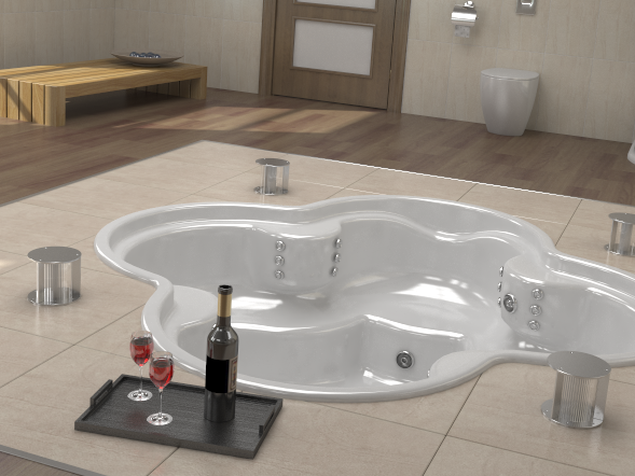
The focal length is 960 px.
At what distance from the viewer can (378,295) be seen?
412 centimetres

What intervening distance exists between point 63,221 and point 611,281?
78.7 inches

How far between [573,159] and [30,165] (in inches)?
113

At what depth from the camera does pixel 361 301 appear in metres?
4.07

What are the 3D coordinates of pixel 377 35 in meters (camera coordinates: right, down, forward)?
(0.41, -1.37, 6.36)

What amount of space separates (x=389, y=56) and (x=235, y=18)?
1.17 m

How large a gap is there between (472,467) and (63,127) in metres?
3.73

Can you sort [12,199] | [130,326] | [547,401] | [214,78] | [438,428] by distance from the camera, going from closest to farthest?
[438,428], [547,401], [130,326], [12,199], [214,78]

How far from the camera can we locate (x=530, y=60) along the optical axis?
601 centimetres

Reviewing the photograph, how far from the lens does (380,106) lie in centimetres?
648

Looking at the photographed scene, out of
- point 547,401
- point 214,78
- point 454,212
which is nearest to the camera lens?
point 547,401

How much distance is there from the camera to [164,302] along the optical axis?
2.83m

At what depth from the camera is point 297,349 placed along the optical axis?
3.77 meters

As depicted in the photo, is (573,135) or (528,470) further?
(573,135)

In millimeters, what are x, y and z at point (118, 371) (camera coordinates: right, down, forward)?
(-491, 326, 2404)

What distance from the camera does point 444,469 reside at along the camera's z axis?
2.05m

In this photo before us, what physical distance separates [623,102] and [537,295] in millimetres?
2884

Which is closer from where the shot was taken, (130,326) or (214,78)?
(130,326)

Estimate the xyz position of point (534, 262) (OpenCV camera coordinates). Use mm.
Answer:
(821, 91, 3614)

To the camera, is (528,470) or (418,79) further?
(418,79)

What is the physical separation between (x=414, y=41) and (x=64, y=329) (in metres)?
4.17

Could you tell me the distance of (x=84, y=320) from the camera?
2692 millimetres

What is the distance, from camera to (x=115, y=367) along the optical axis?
242 centimetres
